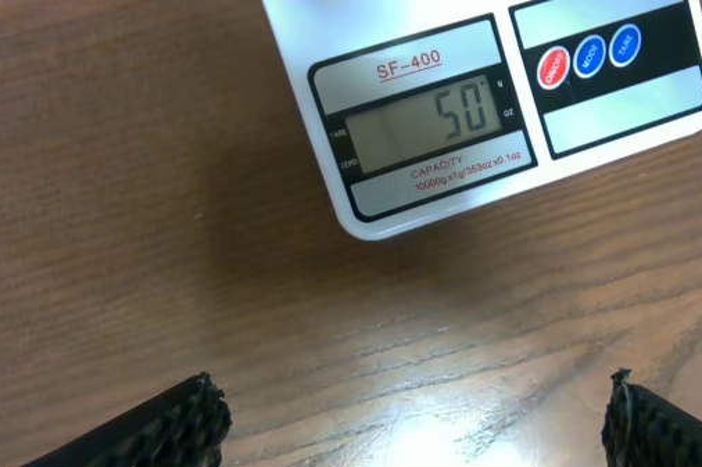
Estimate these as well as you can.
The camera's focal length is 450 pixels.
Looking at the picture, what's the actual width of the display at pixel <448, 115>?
1.9 cm
